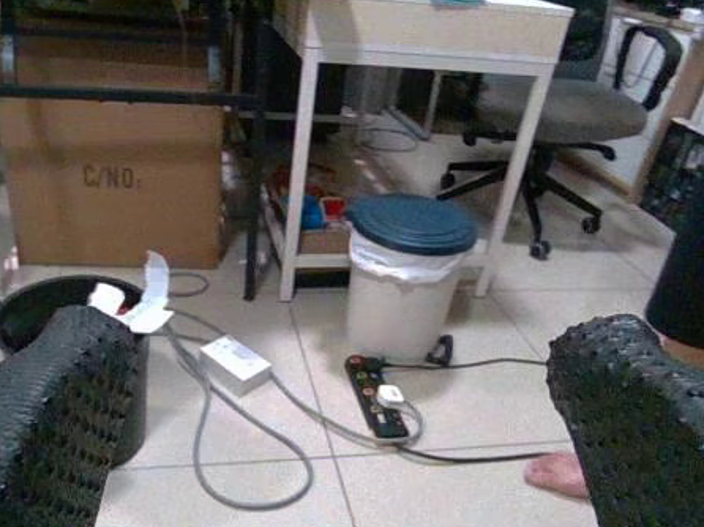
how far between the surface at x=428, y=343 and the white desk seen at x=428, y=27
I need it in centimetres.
65.6 centimetres

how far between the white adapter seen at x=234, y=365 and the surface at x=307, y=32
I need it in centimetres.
68.0 centimetres

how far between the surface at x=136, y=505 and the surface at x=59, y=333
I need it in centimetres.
101.0 centimetres

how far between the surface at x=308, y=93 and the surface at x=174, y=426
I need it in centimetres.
71.2 centimetres

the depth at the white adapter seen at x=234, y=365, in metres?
1.255 metres

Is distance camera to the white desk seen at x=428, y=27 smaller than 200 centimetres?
Yes

